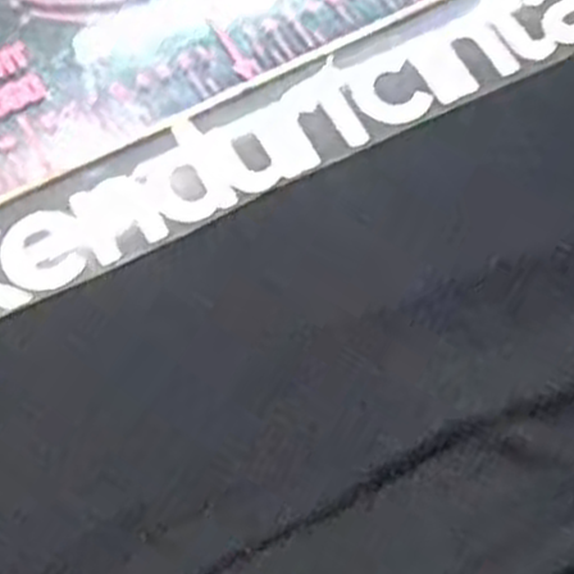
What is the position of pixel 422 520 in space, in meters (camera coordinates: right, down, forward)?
(0.044, 0.077, 0.348)

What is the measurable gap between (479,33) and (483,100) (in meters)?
0.032

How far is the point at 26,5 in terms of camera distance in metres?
0.415

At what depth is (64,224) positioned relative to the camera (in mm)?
381

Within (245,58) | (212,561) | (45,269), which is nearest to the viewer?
(212,561)

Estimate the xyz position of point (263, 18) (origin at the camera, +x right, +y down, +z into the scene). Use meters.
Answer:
(-0.010, -0.112, 0.419)

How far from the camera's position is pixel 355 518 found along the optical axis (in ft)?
1.138

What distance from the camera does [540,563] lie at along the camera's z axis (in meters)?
0.340

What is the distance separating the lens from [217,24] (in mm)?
416

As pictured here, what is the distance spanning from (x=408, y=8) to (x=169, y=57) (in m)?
0.102

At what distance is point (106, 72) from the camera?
406 millimetres

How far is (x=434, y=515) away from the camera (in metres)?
0.348

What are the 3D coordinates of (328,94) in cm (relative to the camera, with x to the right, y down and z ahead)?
(1.7, -7.8, 40.7)

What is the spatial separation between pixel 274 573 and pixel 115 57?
210 mm

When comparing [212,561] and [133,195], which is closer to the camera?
[212,561]

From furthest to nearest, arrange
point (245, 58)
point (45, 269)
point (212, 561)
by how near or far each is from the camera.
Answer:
point (245, 58), point (45, 269), point (212, 561)

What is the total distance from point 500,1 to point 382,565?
234mm

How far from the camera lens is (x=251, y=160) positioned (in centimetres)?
39.6

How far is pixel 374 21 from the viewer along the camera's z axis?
423mm

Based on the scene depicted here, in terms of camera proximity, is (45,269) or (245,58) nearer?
(45,269)

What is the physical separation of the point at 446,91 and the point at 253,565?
201 mm

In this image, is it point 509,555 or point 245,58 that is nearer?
point 509,555

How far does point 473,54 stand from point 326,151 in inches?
3.03
